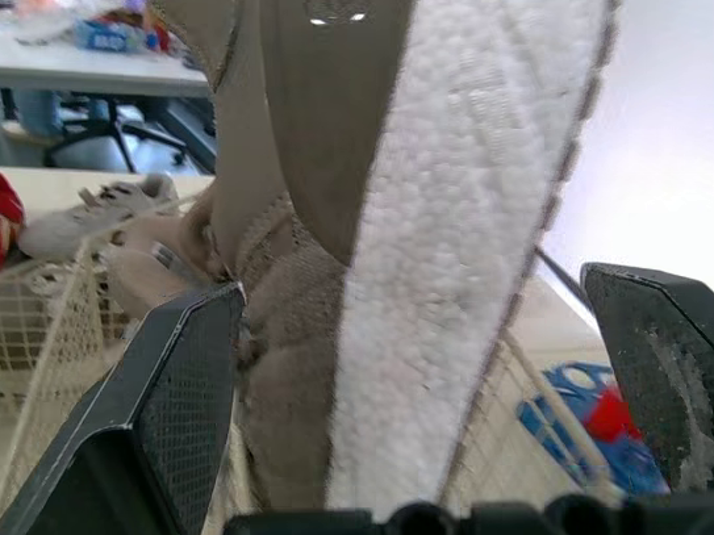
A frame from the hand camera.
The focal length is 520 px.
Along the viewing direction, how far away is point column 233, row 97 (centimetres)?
12.1
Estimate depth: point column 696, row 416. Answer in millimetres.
67
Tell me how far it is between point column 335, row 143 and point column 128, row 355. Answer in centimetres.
5.7
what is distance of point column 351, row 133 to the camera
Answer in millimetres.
104
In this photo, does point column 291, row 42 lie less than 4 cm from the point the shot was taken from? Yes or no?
No
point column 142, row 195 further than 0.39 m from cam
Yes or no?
Yes
